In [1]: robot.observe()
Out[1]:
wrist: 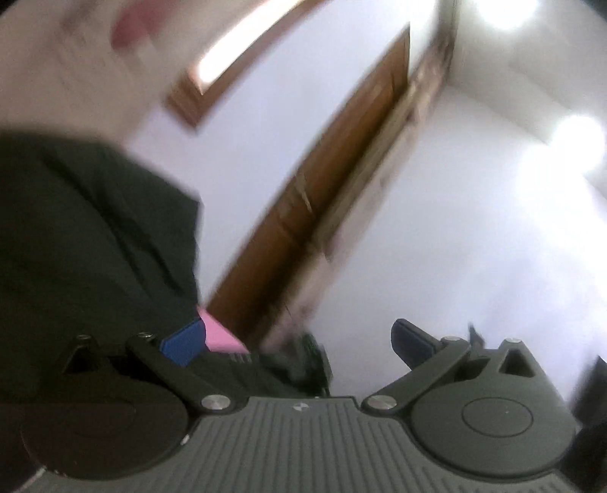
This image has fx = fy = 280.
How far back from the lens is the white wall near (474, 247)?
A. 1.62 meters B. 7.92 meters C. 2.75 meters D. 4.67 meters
A
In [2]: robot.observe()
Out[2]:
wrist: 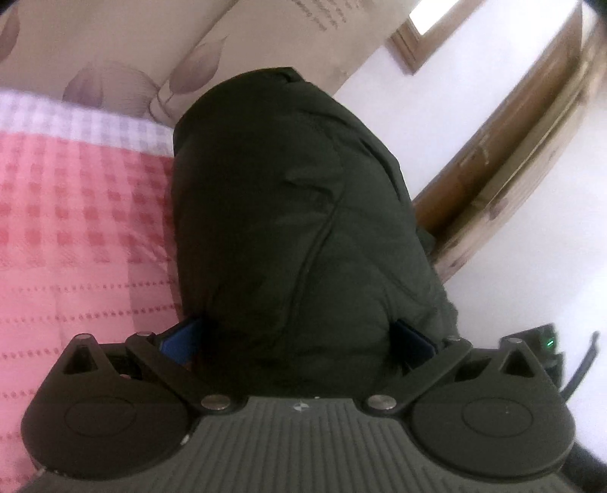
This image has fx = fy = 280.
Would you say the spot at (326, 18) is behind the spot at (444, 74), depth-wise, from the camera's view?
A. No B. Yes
A
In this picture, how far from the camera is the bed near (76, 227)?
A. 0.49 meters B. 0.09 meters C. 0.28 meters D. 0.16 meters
D
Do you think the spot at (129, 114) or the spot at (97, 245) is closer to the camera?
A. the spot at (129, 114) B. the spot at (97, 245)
B
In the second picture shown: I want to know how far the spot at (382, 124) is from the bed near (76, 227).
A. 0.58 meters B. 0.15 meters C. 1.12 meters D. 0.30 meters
A
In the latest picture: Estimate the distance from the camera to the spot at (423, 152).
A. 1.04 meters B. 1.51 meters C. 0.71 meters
C
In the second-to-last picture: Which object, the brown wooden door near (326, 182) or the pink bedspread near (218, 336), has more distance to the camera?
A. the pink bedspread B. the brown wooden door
B
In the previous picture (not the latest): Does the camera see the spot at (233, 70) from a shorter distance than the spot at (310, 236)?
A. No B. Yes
B
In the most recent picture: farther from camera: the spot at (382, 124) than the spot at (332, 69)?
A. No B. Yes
B
